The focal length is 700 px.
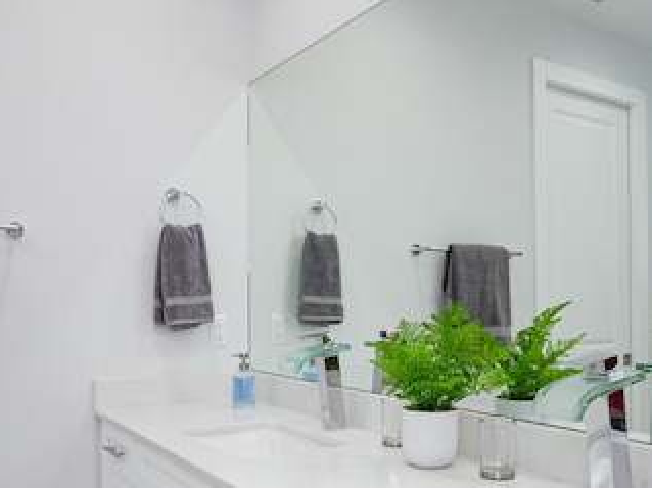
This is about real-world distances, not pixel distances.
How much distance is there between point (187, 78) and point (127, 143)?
32cm

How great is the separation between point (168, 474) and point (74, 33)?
4.67 feet

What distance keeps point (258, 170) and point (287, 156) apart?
154 mm

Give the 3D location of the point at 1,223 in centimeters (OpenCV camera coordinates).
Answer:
(-96, -6, 211)

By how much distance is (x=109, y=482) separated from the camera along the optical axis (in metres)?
2.08

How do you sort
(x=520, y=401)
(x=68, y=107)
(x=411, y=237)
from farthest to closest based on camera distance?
(x=68, y=107), (x=411, y=237), (x=520, y=401)

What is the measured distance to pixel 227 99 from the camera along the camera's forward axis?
2.53 metres

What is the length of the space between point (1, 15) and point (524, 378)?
1845 mm

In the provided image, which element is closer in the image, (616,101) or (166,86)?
(616,101)

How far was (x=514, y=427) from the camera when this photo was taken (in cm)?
130

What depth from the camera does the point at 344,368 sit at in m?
2.00

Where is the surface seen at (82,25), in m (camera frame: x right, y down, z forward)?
(-0.76, -0.68, 2.29)

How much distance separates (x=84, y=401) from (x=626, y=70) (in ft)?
5.83

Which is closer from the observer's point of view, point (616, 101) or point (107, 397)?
point (616, 101)

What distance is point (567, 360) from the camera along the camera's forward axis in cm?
131

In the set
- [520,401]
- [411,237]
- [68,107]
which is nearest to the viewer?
[520,401]

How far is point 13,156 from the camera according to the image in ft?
7.03

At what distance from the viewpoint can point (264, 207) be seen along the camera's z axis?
2.49 meters

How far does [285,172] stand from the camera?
2420mm

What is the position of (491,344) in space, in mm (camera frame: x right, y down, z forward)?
(330, 200, 1365)

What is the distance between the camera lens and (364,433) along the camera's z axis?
1.79 metres

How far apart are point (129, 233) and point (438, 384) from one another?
1.30 metres
